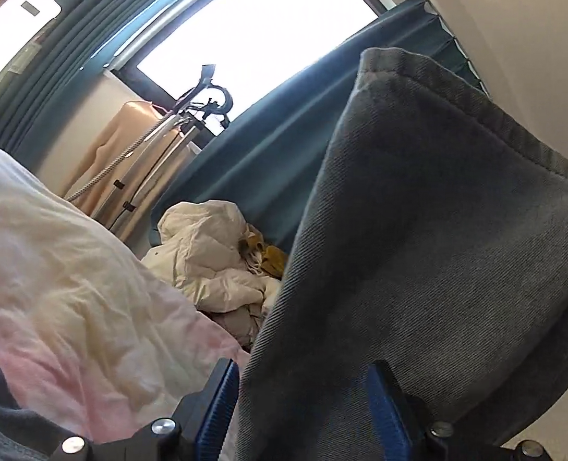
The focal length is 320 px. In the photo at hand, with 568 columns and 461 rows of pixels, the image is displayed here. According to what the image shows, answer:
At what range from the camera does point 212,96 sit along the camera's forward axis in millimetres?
1142

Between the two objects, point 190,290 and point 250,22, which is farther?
point 250,22

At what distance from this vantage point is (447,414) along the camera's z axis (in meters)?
0.10

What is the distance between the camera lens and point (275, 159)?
58.48 inches

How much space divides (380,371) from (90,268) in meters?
0.39

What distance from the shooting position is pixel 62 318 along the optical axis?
26.5 centimetres

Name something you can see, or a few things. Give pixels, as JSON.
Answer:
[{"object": "jeans", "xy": [432, 252]}, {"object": "bed", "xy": [14, 242]}]

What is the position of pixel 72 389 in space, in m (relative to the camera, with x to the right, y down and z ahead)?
(-0.193, 0.131, 0.214)

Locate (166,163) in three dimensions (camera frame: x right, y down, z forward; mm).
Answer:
(-443, -264, 1144)

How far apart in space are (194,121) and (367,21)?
1204 mm

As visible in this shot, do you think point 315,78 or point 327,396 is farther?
point 315,78

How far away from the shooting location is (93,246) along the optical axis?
15.54 inches

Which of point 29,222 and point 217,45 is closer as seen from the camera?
point 29,222

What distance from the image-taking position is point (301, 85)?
141.6cm

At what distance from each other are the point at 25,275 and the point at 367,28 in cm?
175.2

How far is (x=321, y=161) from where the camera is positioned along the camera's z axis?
5.065ft

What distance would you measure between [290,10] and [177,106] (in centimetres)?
92.6

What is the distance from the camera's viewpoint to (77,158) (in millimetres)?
1227
